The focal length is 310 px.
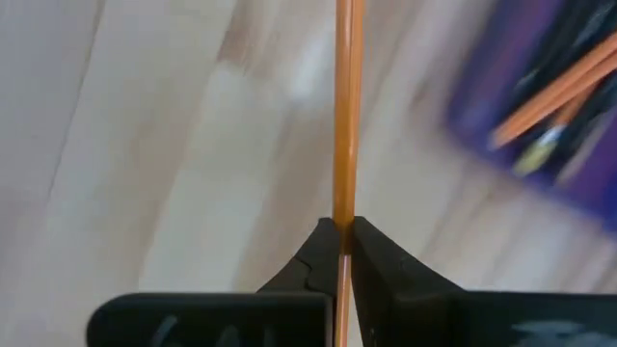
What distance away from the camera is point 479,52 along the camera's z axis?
0.557ft

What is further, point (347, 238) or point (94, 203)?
point (94, 203)

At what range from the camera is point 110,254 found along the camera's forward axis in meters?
0.143

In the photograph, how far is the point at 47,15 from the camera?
11.3 cm

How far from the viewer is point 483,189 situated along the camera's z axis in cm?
20.1

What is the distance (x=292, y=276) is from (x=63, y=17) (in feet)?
0.420

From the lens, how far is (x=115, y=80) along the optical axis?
0.125m

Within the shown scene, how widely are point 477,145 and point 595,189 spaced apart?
4.57 inches

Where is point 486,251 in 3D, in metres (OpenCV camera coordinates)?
(0.123, 0.053, 0.218)

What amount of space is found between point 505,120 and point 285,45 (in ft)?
0.406

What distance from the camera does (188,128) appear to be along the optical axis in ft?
0.454

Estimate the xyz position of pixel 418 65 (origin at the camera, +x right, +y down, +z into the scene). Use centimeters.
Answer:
(5.6, -5.8, 16.3)

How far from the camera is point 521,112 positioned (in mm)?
167

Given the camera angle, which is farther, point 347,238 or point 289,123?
point 289,123

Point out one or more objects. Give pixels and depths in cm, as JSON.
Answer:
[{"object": "thin orange pencil", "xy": [348, 106], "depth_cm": 9.1}]

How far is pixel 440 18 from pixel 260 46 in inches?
3.68

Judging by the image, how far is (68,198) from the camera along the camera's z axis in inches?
5.18

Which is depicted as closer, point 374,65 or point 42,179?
point 42,179
